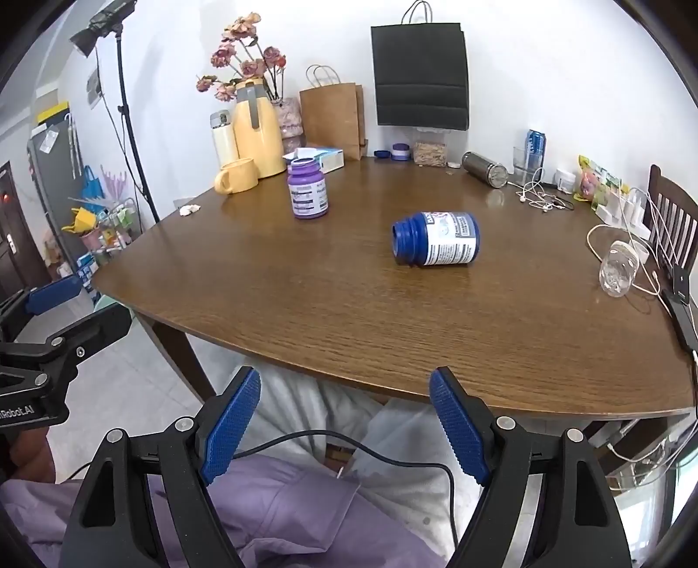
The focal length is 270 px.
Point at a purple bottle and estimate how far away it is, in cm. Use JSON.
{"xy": [306, 180], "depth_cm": 39.5}
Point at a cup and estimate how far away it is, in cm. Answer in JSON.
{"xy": [236, 176], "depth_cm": 59.3}
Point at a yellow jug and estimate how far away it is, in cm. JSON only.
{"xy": [255, 123], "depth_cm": 57.5}
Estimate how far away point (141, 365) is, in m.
1.103
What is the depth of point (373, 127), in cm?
74.4
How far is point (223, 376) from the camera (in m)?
1.033
